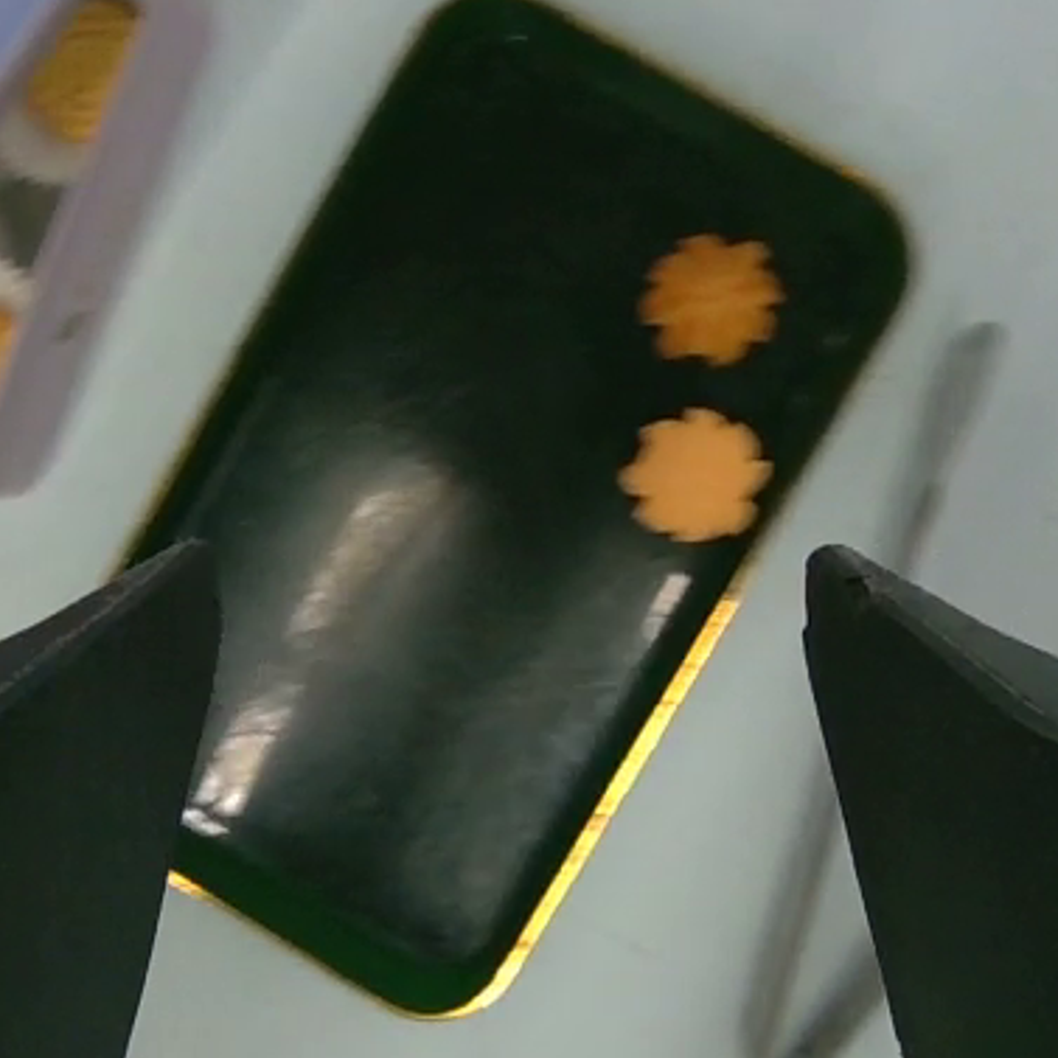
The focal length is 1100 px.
<question>Which of the glossy dark green tray at pixel x=458, y=618 or the flower-shaped orange cookie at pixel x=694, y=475 would leave less free room in a box after being packed?</question>
<answer>the glossy dark green tray</answer>
<question>To move the flower-shaped orange cookie farther from the frame's centre, would a left or right pan of the camera help?</question>
<answer>left</answer>
<question>In standard image coordinates, is the x value of the flower-shaped orange cookie less than half the image width?</question>
<answer>no</answer>
